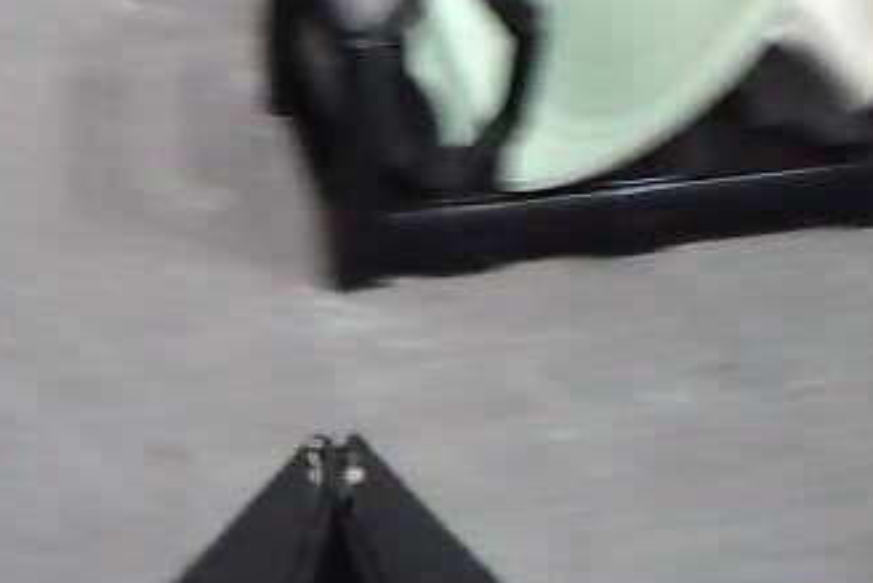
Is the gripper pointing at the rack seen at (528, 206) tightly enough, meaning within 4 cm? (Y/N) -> N
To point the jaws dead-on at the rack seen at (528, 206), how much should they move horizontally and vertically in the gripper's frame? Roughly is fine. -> right by 6 cm; down by 4 cm
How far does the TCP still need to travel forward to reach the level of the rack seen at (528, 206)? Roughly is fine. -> 21 cm
